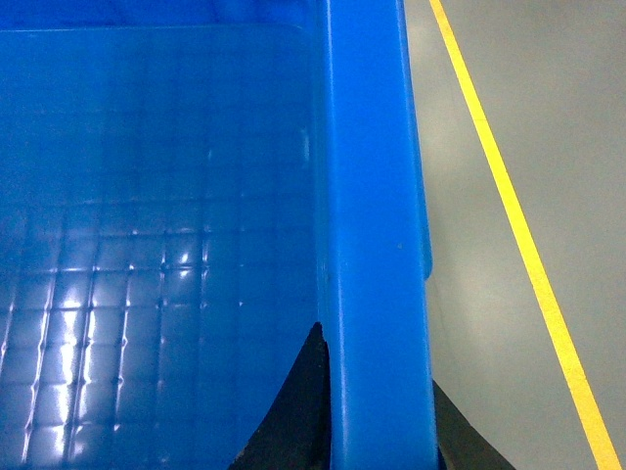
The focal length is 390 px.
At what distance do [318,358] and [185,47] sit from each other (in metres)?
0.267

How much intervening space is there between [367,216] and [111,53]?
10.97 inches

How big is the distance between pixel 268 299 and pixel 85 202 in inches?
5.11

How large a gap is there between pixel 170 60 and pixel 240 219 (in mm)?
125

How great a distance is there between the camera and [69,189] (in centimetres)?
24.3

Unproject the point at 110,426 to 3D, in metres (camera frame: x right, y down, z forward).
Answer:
(-0.112, 0.098, 0.208)

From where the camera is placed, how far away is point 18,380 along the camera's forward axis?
0.706 feet

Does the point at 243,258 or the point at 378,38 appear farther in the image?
the point at 243,258

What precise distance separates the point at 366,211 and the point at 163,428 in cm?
19.6

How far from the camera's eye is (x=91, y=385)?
214 millimetres

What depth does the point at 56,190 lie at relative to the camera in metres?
0.243

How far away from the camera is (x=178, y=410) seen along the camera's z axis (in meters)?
0.209

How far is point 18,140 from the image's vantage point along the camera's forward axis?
9.88 inches

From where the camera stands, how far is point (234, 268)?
0.229m

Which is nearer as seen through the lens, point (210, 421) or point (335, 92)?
point (335, 92)

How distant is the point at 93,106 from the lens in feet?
0.843

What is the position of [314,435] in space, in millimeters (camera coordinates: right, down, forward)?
(-1, 29, 59)

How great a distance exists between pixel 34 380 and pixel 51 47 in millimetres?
219

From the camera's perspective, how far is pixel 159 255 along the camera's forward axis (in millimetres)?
232

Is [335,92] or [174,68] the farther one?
[174,68]

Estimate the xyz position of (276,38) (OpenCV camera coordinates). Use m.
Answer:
(-0.030, -0.142, 0.271)
